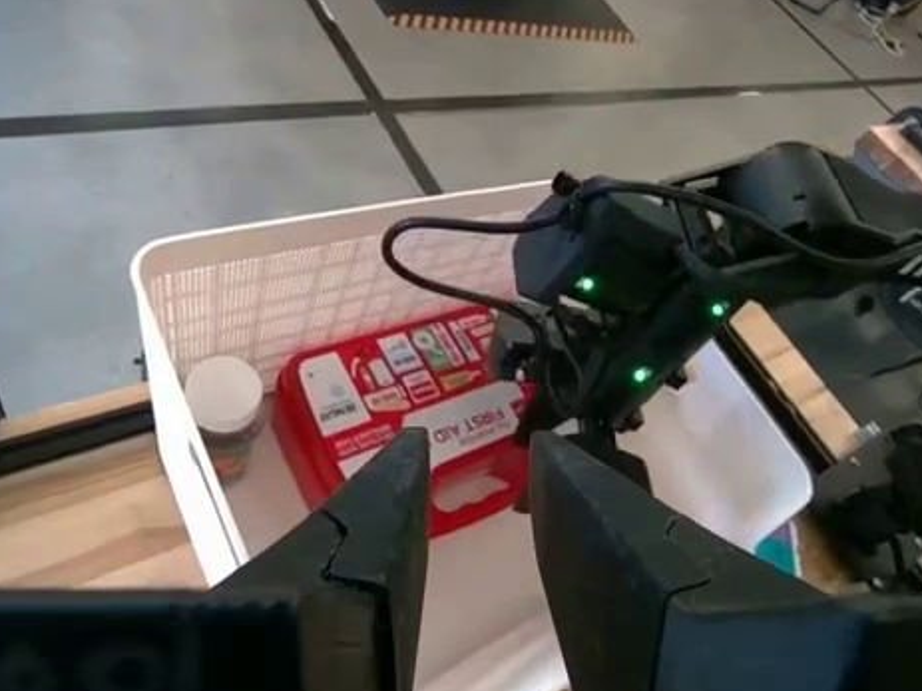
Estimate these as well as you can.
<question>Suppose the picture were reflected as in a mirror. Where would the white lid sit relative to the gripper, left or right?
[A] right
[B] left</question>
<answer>A</answer>
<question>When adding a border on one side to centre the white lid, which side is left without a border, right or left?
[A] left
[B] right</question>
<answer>B</answer>
